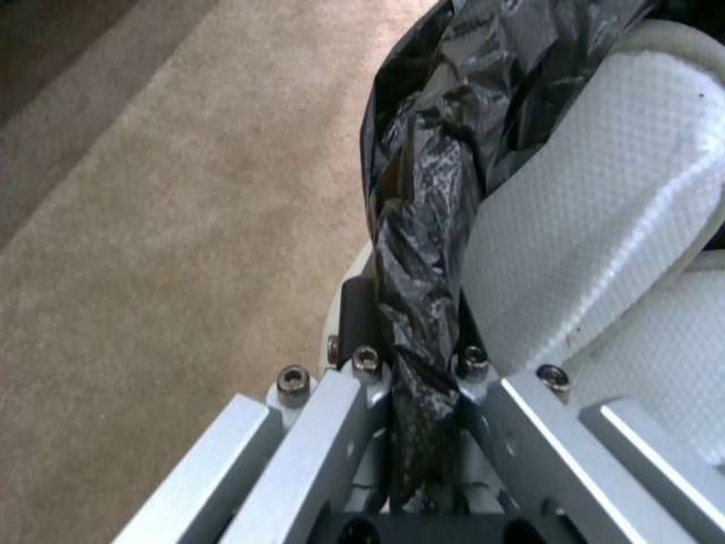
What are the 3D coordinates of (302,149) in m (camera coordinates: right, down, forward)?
(-0.098, -0.152, 0.617)

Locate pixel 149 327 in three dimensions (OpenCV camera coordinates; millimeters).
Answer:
(-257, 52, 444)

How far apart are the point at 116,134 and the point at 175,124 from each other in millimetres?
84

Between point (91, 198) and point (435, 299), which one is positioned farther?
point (91, 198)

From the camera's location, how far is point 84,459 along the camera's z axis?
0.378m

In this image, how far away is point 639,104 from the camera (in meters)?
0.130

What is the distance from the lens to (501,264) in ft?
0.505

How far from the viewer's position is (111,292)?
1.492ft

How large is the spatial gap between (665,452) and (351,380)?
0.205 ft

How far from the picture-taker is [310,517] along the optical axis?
0.212ft

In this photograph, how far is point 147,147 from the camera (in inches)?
22.05

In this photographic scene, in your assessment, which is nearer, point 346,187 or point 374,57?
point 346,187

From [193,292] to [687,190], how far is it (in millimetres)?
479

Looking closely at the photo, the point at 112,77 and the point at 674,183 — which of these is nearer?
the point at 674,183

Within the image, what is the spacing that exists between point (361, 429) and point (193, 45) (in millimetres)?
755

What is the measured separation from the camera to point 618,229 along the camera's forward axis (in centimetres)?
13.7

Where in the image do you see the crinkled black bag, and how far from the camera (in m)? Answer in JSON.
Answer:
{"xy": [424, 250], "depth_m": 0.097}

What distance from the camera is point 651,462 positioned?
67 millimetres
